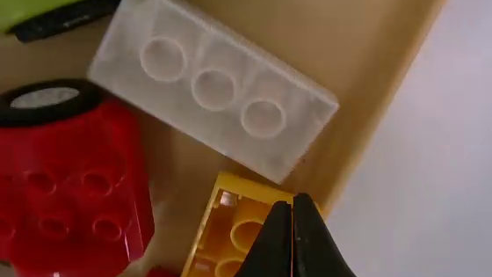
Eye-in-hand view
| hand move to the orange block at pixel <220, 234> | 2.3 cm left, 2.1 cm down and 1.3 cm forward |
